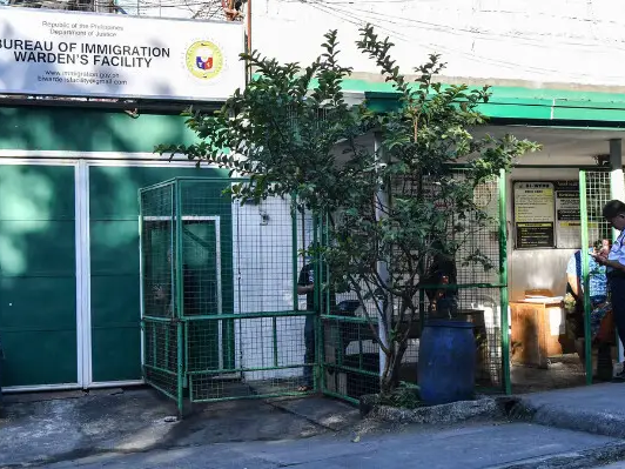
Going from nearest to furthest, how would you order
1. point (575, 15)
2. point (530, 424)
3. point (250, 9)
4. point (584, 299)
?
1. point (530, 424)
2. point (584, 299)
3. point (250, 9)
4. point (575, 15)

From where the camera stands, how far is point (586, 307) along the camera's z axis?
938cm

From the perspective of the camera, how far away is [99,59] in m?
10.3

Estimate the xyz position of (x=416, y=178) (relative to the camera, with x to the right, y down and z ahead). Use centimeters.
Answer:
(100, -54, 813)

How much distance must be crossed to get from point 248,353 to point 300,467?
11.6 feet

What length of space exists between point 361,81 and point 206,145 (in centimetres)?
542

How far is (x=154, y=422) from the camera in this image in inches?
348

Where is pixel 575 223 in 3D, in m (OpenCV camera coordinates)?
(4.31, -0.17, 13.99)

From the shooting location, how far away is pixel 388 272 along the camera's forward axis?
8.25 metres

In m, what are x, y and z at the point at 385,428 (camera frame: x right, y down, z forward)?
(0.68, 1.80, 7.88)

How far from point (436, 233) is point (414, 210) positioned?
1.06ft

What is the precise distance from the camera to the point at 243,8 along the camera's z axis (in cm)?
1178

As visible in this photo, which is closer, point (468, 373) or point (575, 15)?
point (468, 373)

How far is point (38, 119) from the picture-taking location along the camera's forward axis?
10.3 metres

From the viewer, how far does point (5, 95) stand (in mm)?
10041

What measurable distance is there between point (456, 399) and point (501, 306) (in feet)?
3.94

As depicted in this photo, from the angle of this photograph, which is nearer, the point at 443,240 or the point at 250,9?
the point at 443,240

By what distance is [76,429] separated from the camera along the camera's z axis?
861 centimetres

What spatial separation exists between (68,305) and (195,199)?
2.01 metres

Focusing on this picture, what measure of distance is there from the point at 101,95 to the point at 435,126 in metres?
4.52

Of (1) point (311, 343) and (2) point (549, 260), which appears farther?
(2) point (549, 260)

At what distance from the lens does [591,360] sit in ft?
31.7

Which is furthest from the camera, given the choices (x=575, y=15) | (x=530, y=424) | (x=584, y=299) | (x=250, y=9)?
(x=575, y=15)
